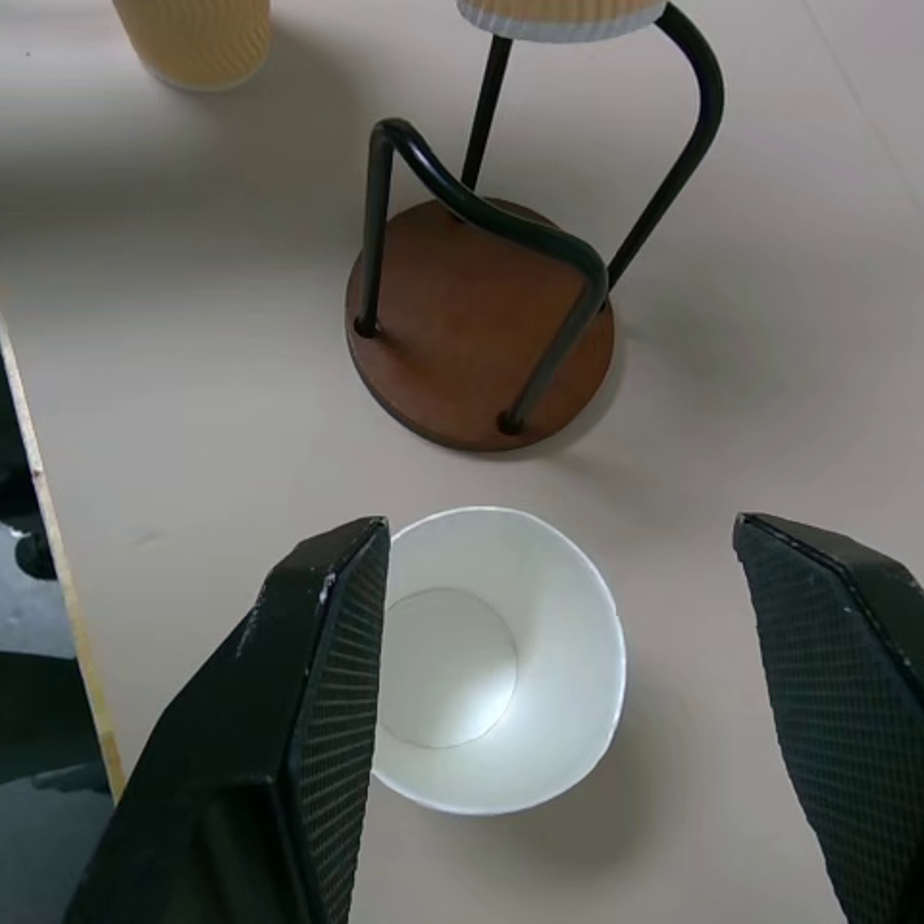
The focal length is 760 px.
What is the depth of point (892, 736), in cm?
6.6
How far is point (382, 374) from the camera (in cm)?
27.5
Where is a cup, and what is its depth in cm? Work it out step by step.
Pixel: (195, 43)
Edge pixels: (133, 45), (268, 45)
Size in the image = 268 − 133 = 135 px
Physical size ≈ 5.1 cm
Depth = focal length × physical size / size in the image = 760 × 5.1 / 135 = 28.7 cm
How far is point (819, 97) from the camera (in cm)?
36.7
